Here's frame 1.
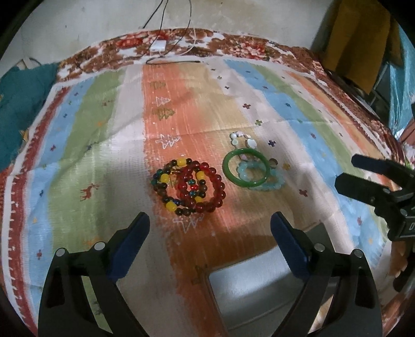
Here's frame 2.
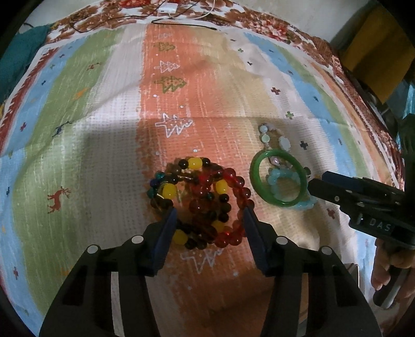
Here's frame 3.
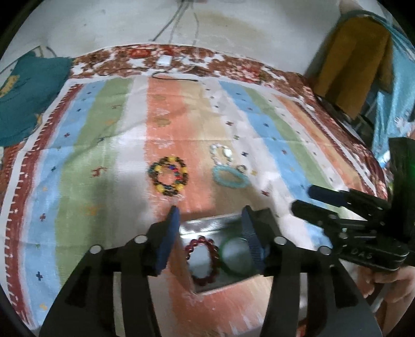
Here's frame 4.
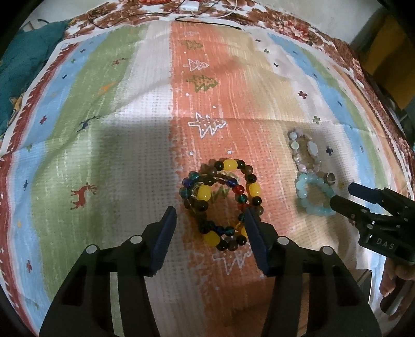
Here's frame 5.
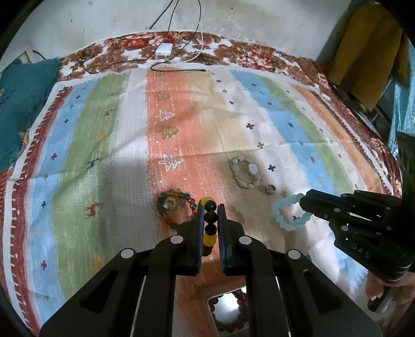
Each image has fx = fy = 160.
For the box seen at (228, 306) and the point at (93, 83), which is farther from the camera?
The point at (93, 83)

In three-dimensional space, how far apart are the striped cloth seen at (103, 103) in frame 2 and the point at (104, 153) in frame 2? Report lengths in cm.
6.8 centimeters

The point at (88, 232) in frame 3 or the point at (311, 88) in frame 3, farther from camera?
The point at (311, 88) in frame 3

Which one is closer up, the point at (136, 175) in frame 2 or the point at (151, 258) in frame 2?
The point at (151, 258) in frame 2

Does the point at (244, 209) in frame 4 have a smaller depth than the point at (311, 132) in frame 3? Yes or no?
Yes

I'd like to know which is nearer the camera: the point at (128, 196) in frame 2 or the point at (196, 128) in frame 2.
The point at (128, 196) in frame 2

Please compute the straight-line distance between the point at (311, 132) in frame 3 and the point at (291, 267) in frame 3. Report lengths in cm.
75.4 centimeters

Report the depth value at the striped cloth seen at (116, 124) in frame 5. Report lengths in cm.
29.2 centimeters

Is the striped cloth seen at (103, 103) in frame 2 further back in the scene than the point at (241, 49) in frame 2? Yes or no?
No

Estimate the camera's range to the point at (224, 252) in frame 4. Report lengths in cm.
13.0 centimeters

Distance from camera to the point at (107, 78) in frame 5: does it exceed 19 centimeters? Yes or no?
Yes

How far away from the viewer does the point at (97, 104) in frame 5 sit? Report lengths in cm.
31.6 centimeters

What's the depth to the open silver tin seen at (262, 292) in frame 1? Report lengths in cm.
15.0 centimeters

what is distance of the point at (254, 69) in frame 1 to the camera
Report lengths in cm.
53.0 centimeters

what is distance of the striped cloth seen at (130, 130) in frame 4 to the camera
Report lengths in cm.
15.4 centimeters

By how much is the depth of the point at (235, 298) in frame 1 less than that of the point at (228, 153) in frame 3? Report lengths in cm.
23.0 centimeters

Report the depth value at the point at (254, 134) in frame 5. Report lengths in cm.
35.0 centimeters

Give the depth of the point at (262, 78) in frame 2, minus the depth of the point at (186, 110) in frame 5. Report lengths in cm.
-9.3 centimeters

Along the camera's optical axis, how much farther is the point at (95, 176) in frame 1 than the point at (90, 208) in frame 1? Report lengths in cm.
2.7 centimeters

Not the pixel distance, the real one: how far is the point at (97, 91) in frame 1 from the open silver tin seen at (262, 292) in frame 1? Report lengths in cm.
58.0 centimeters

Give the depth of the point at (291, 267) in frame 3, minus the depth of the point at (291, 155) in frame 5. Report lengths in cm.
-28.3 centimeters

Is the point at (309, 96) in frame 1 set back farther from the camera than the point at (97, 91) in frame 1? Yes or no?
Yes

